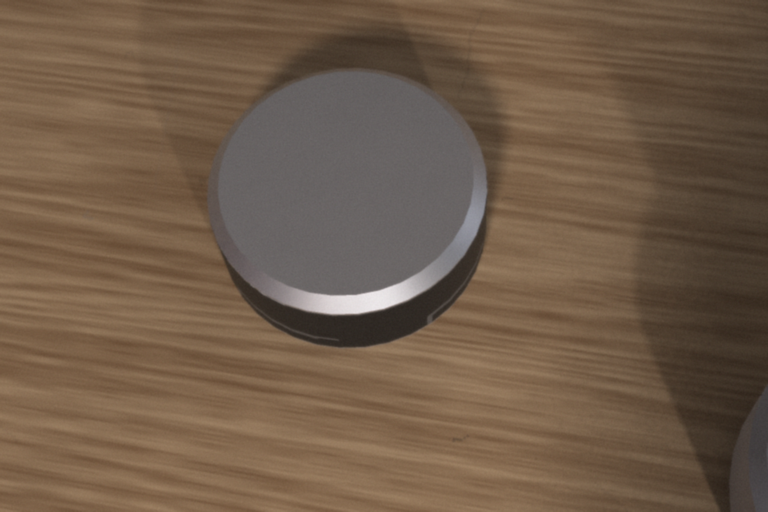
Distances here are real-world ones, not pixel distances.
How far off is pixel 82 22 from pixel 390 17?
0.11 m

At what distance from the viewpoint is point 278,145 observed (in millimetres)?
383

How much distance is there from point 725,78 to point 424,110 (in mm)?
112

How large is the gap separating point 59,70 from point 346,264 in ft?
0.48

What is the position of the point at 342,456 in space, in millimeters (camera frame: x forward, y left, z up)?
(376, 12, -60)

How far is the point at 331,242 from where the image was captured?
1.207 feet

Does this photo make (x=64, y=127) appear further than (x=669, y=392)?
Yes

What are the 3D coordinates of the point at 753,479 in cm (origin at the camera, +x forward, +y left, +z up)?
(33.4, -9.8, -5.9)

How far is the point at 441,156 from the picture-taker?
1.241 ft

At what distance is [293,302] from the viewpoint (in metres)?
0.36

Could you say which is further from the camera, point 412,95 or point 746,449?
point 412,95

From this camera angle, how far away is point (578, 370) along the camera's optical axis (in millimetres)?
383

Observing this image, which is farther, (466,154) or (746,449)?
(466,154)

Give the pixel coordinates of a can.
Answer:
(350,206)

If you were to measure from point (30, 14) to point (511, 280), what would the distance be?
7.94 inches

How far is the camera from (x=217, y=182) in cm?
38.0

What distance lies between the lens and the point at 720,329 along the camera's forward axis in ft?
1.27

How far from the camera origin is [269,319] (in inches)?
15.23
